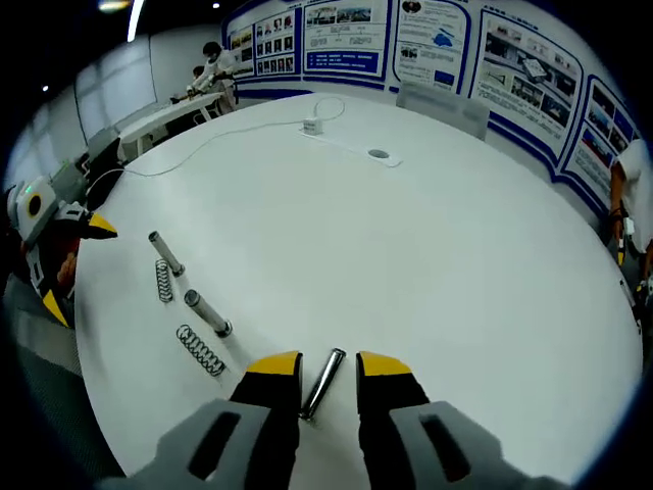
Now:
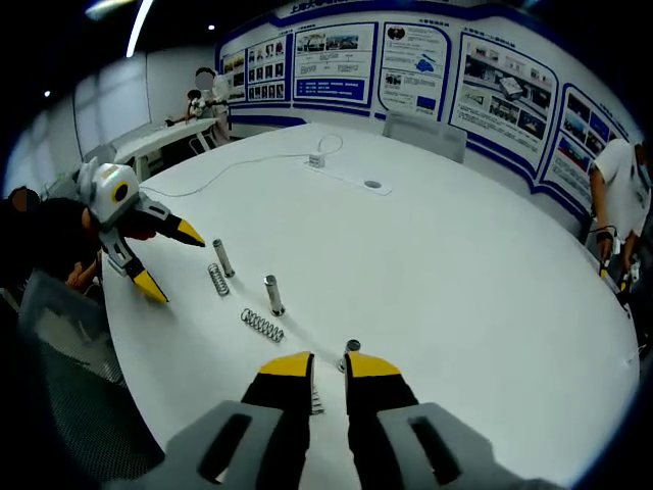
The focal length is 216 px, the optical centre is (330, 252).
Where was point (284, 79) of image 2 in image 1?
[293, 52]
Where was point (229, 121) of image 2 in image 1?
[235, 96]
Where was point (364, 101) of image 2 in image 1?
[378, 74]
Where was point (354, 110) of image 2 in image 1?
[367, 83]
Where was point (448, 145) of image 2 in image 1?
[468, 121]
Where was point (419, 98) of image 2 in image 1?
[437, 73]
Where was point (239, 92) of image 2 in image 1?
[247, 67]
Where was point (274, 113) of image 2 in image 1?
[283, 87]
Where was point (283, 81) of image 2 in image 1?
[292, 54]
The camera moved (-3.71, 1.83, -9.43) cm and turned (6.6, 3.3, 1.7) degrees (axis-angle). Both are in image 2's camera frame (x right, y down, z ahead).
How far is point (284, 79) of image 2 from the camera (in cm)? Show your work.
Same point in image 1: (293, 52)
Lens distortion: too large to triangulate
Depth by eye ≈ 224.4 cm
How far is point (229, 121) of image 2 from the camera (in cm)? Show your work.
Same point in image 1: (235, 96)
Lens distortion: too large to triangulate
Depth by eye ≈ 211.7 cm
